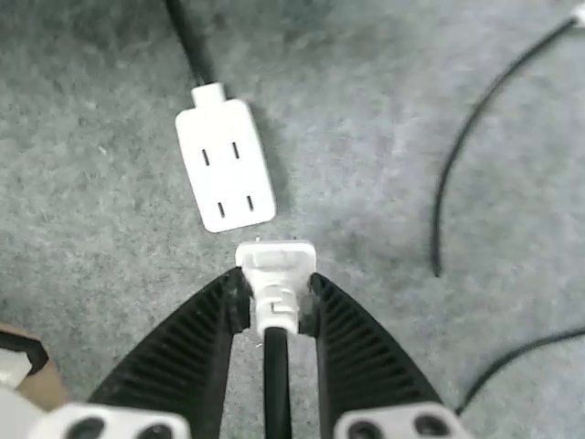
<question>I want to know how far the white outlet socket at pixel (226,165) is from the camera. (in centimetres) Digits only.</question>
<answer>16.8</answer>
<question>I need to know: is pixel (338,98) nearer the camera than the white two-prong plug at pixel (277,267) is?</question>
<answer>No</answer>
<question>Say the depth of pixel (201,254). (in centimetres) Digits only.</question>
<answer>19.8</answer>
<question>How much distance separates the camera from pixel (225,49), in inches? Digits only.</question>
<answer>6.6</answer>
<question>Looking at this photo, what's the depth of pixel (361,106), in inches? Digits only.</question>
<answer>7.0</answer>
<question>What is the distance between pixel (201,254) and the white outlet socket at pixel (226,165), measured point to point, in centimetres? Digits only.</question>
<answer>5.2</answer>
